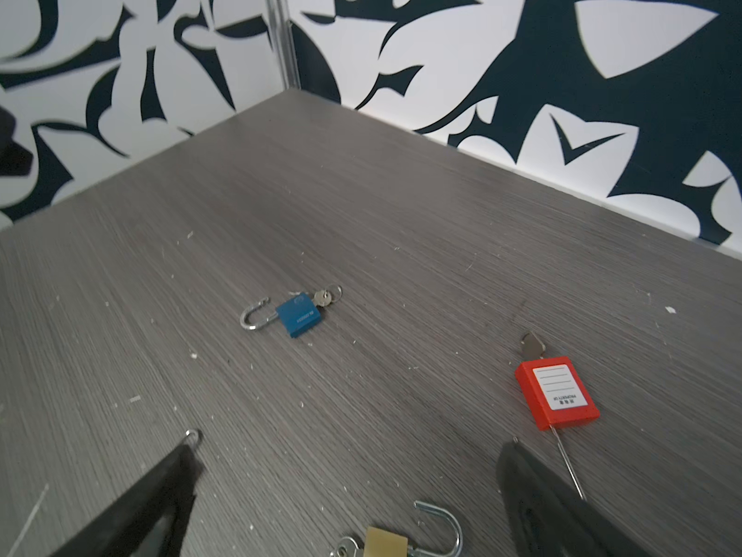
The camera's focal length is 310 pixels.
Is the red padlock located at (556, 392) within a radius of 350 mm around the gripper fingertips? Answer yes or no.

Yes.

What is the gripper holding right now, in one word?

Nothing

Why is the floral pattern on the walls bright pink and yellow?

It isn't; it's dark and white.

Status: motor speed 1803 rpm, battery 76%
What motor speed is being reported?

The motor speed is reported as 1803 rpm.

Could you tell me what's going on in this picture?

A gripper hovers over a grey wood-grain surface scattered with several padlocks, with boldly patterned walls behind.

